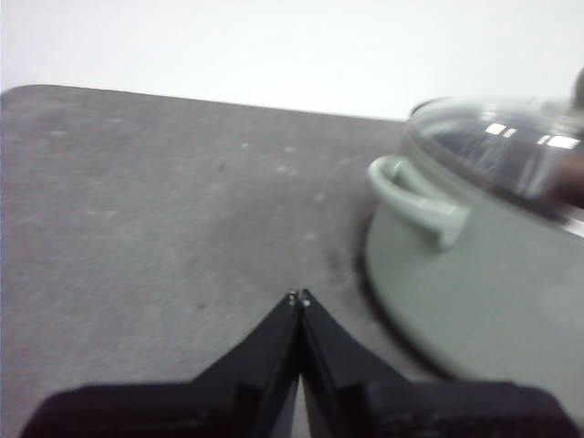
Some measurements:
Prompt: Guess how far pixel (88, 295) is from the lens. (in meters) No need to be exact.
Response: That's 0.31 m.

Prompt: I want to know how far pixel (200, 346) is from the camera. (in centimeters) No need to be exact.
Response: Roughly 28 cm.

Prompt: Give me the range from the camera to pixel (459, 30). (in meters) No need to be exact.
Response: Somewhere near 0.73 m.

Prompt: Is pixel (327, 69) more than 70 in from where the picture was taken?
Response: no

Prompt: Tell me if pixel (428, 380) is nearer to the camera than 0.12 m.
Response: no

